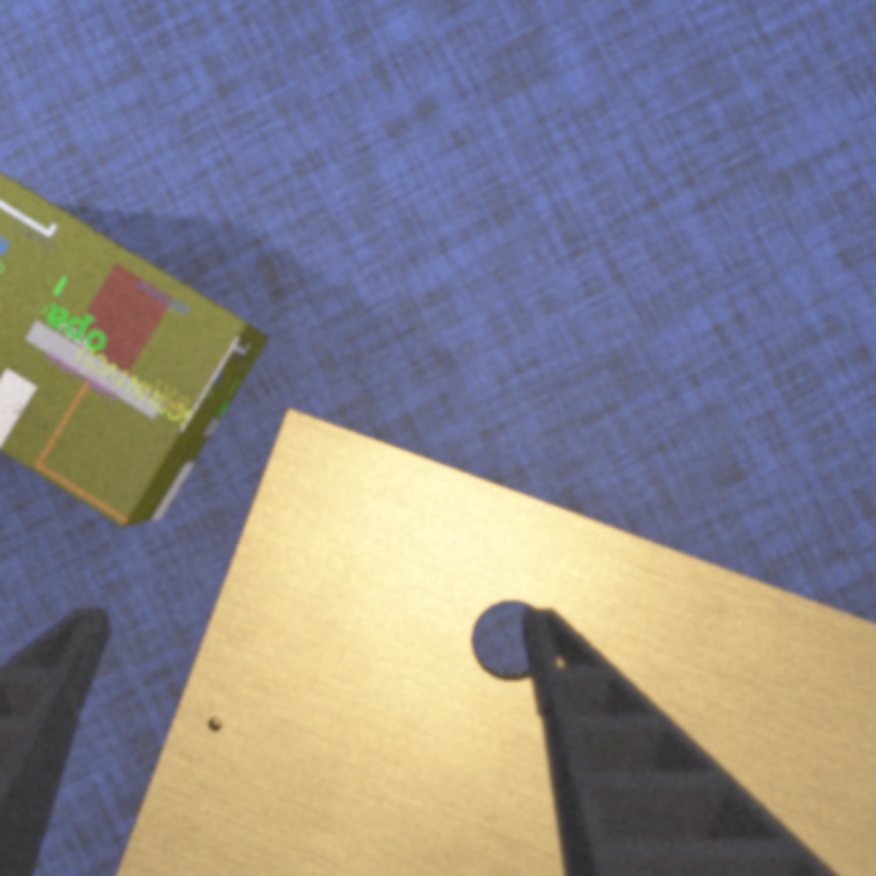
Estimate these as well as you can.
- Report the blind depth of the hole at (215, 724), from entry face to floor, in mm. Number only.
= 6
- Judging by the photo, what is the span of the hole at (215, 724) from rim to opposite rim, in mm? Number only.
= 5
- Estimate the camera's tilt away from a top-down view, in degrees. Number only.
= 1
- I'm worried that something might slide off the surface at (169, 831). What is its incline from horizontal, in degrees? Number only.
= 0
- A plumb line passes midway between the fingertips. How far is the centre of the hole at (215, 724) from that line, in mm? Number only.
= 80
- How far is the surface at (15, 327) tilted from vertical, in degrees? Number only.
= 90
